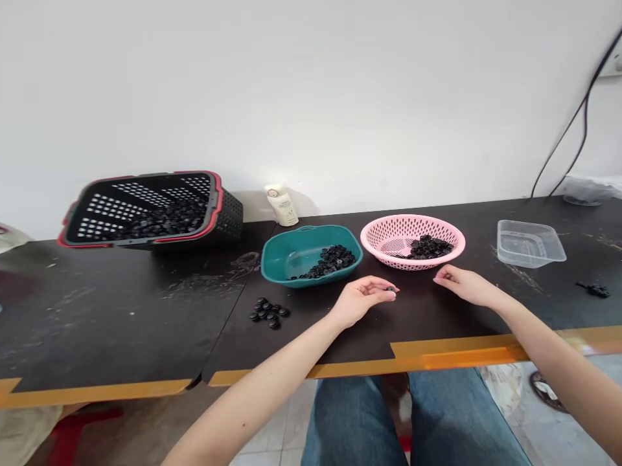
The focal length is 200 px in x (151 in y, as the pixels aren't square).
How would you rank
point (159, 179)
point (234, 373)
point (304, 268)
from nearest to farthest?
point (234, 373)
point (304, 268)
point (159, 179)

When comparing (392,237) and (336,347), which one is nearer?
(336,347)

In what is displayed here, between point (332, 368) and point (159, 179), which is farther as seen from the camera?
point (159, 179)

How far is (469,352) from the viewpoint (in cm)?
27.4

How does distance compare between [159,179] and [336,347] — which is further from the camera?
[159,179]

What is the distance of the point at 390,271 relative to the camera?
0.500 m

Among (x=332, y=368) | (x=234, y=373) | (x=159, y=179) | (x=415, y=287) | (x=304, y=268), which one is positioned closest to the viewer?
(x=332, y=368)

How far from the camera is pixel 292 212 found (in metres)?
0.716

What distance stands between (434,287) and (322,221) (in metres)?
0.489

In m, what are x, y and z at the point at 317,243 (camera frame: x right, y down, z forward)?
(0.020, 0.038, 0.577)

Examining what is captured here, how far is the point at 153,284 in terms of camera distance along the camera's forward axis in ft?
2.001

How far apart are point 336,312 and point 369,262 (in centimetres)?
26.7

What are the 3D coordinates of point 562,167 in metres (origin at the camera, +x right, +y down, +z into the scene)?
(0.825, -0.293, 0.529)

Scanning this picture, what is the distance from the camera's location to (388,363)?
299 millimetres

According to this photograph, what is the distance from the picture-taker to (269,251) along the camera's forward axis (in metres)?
0.507

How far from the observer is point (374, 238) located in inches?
21.16

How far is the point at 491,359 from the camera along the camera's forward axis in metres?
0.260

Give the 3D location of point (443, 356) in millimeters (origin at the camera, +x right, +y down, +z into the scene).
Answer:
(199, 250, 278)

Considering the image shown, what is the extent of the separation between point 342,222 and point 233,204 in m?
0.385

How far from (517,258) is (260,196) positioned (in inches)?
31.84

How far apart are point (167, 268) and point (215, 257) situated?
126 mm

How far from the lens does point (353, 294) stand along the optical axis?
338mm

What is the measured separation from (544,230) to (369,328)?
1.752ft
